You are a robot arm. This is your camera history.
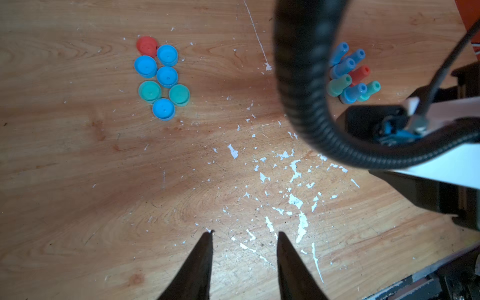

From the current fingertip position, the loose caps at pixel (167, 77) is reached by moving 4.0 inches left, 2.5 inches up and 7.0 inches forward.
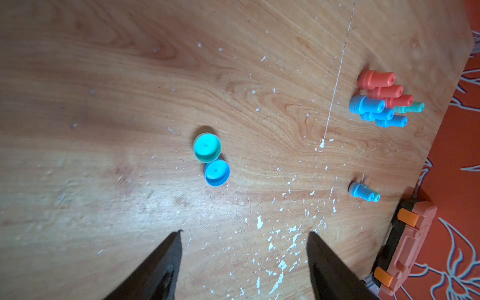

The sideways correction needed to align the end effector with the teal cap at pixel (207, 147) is 1.3 inches left.
